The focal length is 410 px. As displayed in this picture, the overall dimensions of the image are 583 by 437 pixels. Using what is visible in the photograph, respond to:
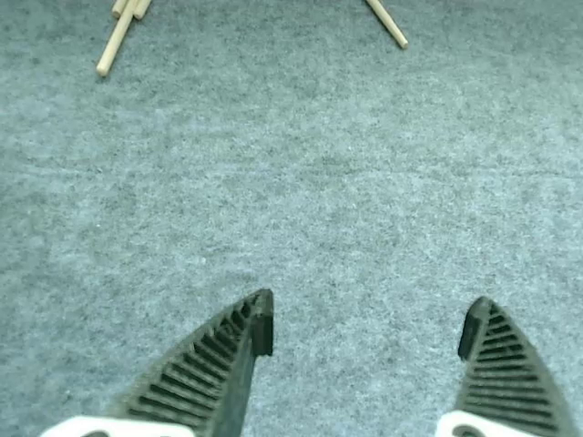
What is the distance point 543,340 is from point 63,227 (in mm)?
225

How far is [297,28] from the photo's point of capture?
0.262m

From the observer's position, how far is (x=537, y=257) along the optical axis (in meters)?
0.206

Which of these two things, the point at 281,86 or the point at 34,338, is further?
the point at 281,86

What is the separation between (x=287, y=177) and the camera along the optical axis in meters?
0.212

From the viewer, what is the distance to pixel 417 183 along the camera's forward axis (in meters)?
0.217

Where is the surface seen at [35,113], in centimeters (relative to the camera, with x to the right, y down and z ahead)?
(-13.1, -5.3, 21.5)

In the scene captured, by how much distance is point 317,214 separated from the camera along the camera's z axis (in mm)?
204

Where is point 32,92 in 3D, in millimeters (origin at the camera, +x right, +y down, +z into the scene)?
(-137, -66, 221)

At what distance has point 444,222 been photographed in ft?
0.683

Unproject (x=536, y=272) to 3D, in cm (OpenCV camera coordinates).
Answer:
(12.0, 2.8, 20.2)

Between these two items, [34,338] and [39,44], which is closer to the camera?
[34,338]

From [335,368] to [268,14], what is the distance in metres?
0.216

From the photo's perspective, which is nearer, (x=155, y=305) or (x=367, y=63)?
(x=155, y=305)

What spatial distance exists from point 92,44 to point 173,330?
0.570 ft

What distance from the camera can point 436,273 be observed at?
19.6 cm

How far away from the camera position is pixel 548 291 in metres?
0.198

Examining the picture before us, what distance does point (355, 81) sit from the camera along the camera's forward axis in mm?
246

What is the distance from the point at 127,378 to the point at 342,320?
0.300 feet

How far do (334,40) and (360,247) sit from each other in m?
0.140

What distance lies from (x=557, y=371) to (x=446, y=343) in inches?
2.02
